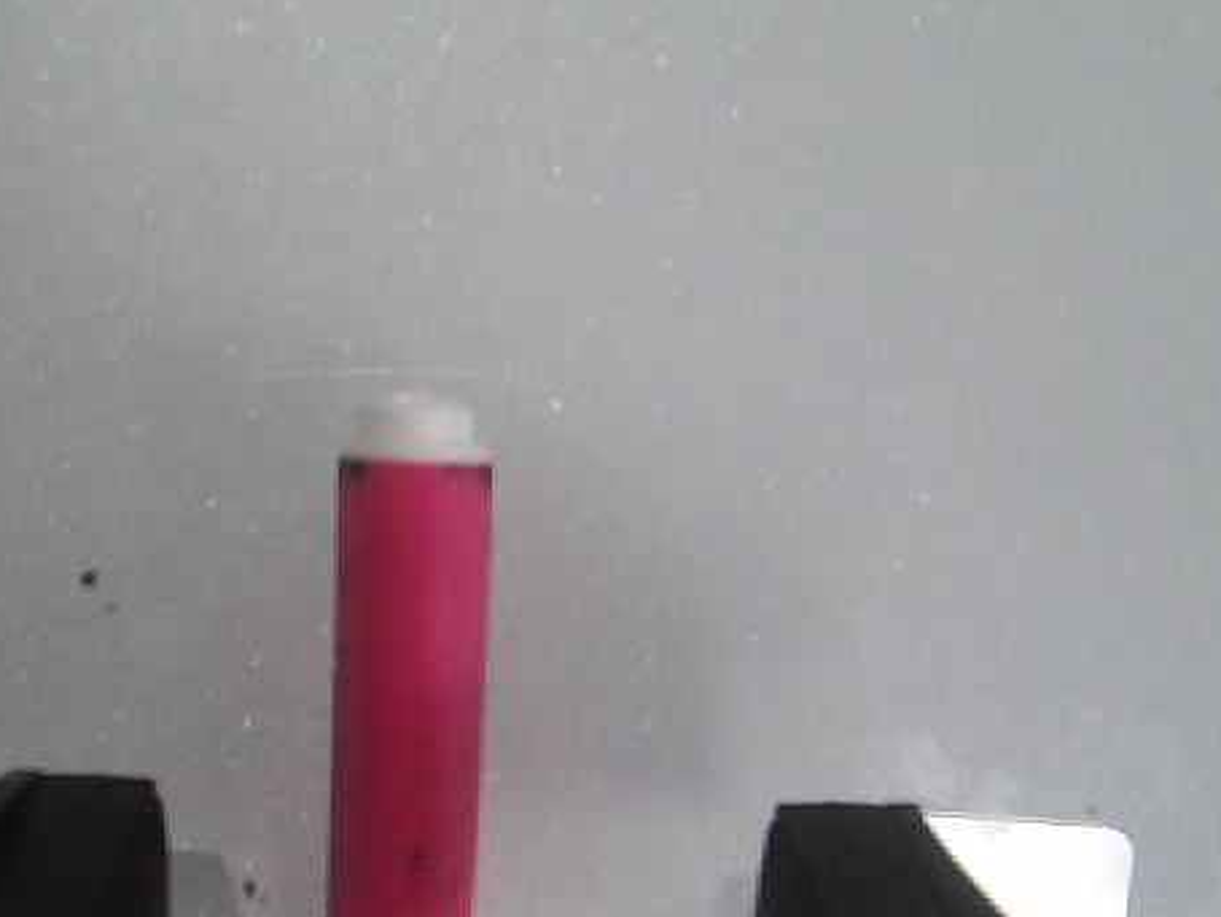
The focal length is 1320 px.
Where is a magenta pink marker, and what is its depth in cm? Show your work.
Pixel: (415, 471)
Edges: (332, 837), (474, 841)
Size in the image = sqrt((474 - 332)^2 + (841 - 837)^2) = 142 px
Real size: about 1.5 cm
Distance = focal length * real size / size in the image = 1320 * 1.5 / 142 = 13.9 cm
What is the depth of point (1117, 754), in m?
0.149
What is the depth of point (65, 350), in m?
0.141
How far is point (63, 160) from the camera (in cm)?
14.0
